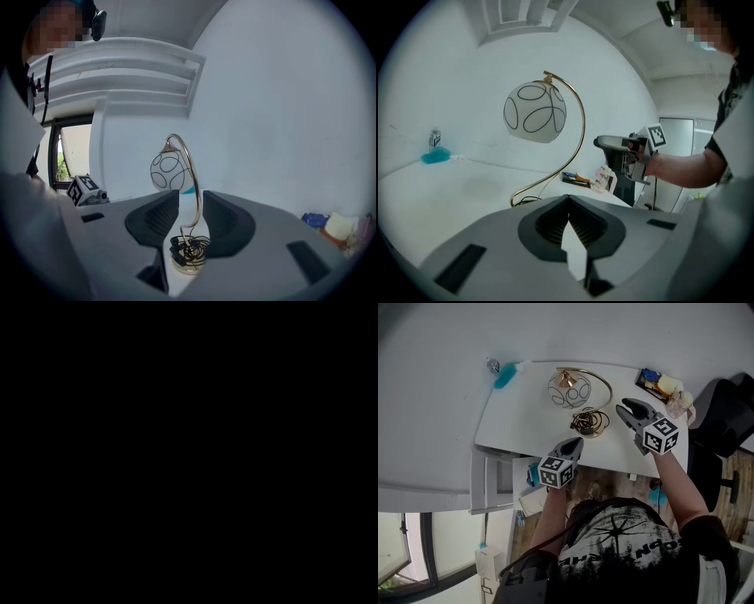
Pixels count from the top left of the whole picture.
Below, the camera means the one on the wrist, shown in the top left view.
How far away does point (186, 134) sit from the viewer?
3.357ft

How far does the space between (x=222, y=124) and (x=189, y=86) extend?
746 mm

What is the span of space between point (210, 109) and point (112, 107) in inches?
38.80

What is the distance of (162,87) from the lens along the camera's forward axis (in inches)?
37.28

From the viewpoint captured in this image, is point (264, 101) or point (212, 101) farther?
point (212, 101)

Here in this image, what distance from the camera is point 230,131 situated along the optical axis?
53.5cm

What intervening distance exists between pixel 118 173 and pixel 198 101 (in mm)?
1034

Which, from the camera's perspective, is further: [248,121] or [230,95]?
[230,95]

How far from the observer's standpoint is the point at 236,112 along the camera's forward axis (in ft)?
1.572

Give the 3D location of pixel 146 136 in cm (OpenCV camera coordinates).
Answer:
(-42.7, -12.9, 83.7)

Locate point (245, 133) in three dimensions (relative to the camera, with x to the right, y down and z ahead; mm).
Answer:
(313, -84, 443)

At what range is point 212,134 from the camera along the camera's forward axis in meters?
0.703

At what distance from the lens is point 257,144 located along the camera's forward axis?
1.268 feet

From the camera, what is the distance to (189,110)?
1.007 metres

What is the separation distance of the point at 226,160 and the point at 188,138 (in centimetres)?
56.3

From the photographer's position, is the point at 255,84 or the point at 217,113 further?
the point at 217,113

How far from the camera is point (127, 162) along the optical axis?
0.729m
